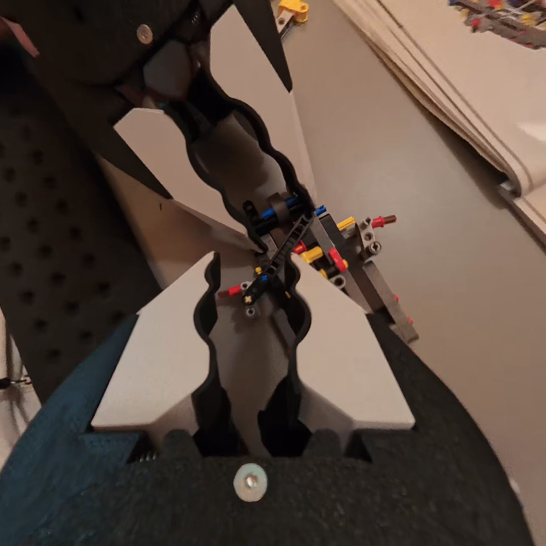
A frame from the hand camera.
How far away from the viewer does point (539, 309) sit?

Roughly 18.7 centimeters from the viewpoint.

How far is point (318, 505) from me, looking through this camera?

Roughly 4.6 centimeters from the viewpoint.

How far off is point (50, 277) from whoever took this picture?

I'd estimate 17.7 centimeters.

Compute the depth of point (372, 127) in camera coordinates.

21.2 centimeters or so.

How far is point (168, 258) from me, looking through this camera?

Roughly 19.9 centimeters from the viewpoint.

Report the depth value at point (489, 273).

It's roughly 19.2 centimeters from the lens.

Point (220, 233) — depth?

Point (220, 233) sits about 20.1 centimeters away.

